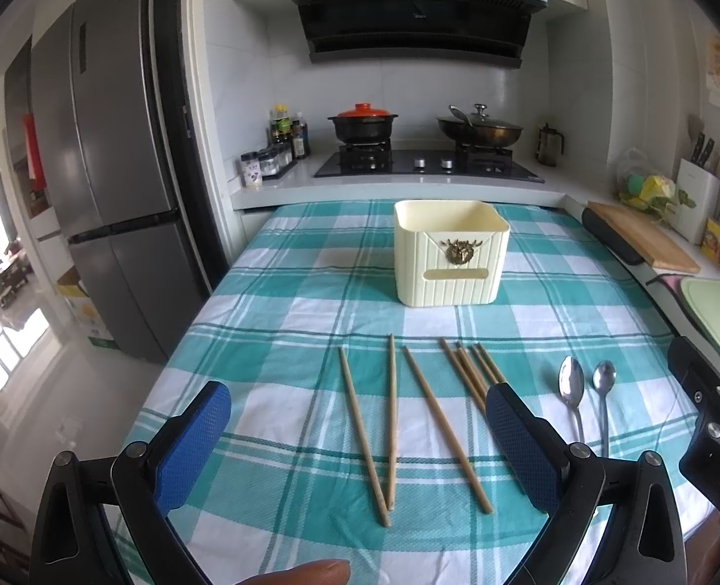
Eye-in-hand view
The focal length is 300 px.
Q1. Can you tell how far the surface at column 263, row 436 is from the camera?
A1. 11.6 inches.

Q2. Can you tell how far the surface at column 442, row 125 is from the camera?
A2. 37.3 inches.

Q3. Can you tell how far the surface at column 415, row 503 is from the camera?
A3. 8.9 inches.

Q4. Can you tell how far the surface at column 566, row 402 is from the camera?
A4. 11.4 inches.

Q5. Can you tell how far the surface at column 229, row 141 is from the camera?
A5. 31.9 inches.

Q6. Can you tell how far the surface at column 286, row 528 is from the camera?
A6. 8.2 inches.

Q7. What is the distance between the camera and the surface at column 443, row 533?
A7. 7.8 inches.

Q8. Quick check: how far is the surface at column 263, row 436 from the surface at column 566, row 402?
A8. 14.0 inches.

